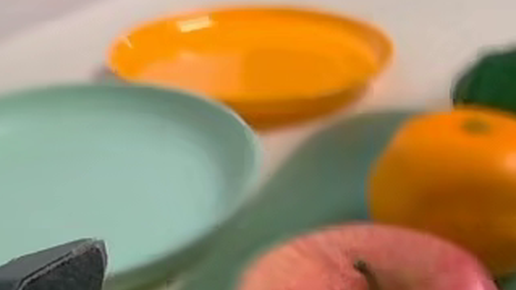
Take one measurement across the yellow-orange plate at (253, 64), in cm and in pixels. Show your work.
Real size ≈ 17.9 cm
Edge pixels: (109, 64), (387, 64)
Size in the image = 387 − 109 = 278 px
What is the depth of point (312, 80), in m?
0.421
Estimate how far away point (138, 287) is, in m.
0.244
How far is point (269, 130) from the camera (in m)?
0.364
